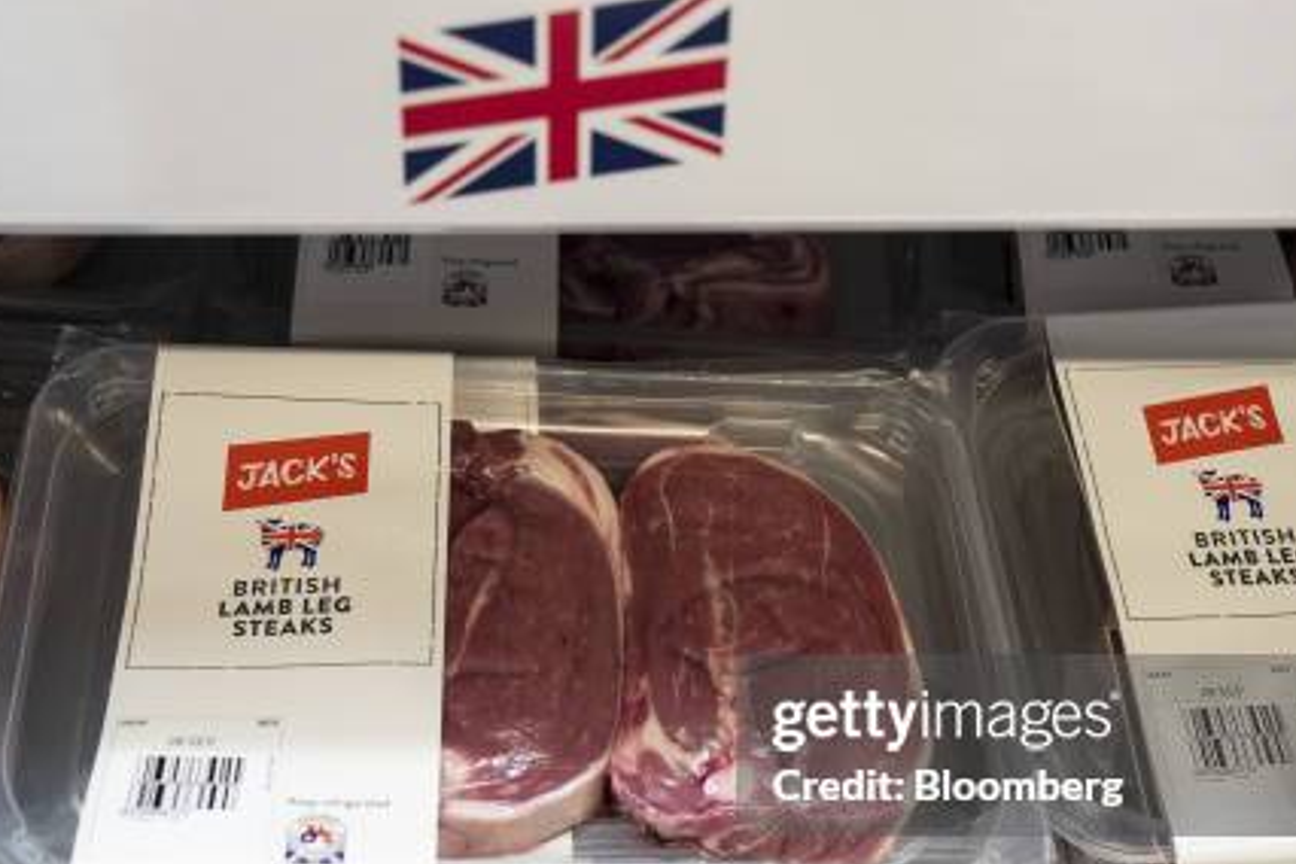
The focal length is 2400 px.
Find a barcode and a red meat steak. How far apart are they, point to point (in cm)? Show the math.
Barcode: pixel (187, 783), depth ≈ 55.5 cm
Red meat steak: pixel (527, 643), depth ≈ 59.7 cm
Gap in the image plane ≈ 8.4 cm
Depth gap = 59.7 - 55.5 = 4.2 cm
Straight-line distance = √(gap in the image plane² + depth gap²) = √(8.4² + 4.2²) = 9.4 cm
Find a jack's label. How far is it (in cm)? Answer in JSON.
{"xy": [1212, 424], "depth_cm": 61.3}
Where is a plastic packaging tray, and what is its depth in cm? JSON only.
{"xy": [606, 859], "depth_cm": 58.5}
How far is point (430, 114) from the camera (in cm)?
47.6
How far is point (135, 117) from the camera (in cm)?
47.3
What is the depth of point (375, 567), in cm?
59.0
